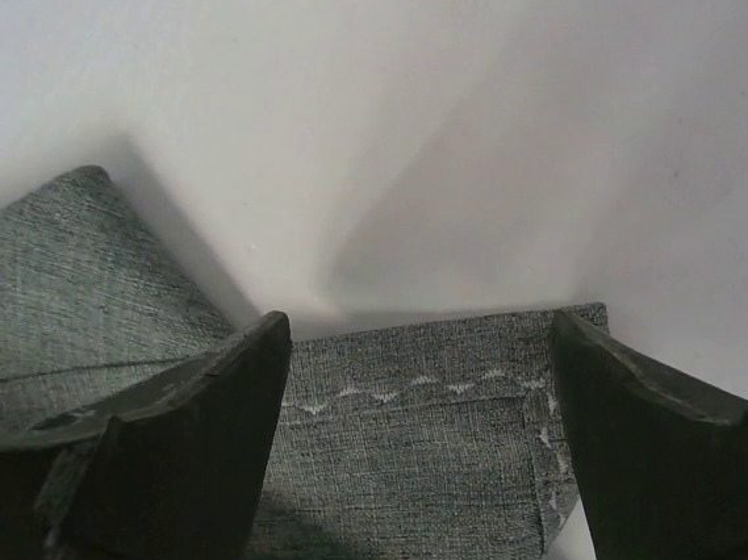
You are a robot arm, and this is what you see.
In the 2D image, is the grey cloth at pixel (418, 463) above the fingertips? No.
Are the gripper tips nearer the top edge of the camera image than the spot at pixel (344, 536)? Yes.
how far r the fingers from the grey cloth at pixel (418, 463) 5.4 centimeters.
